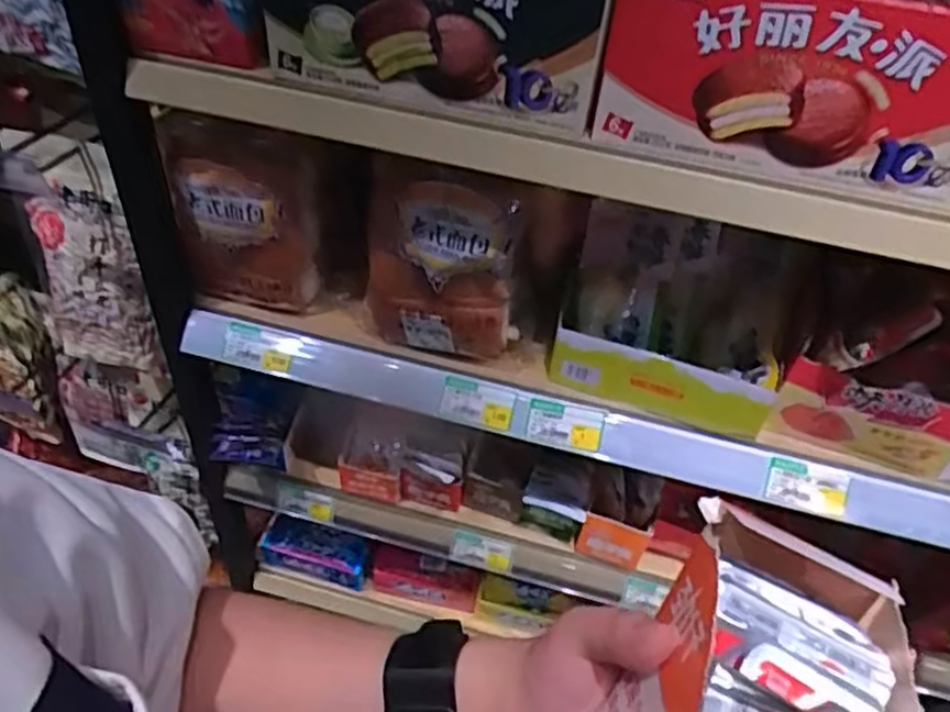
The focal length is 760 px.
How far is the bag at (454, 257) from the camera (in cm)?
66.7
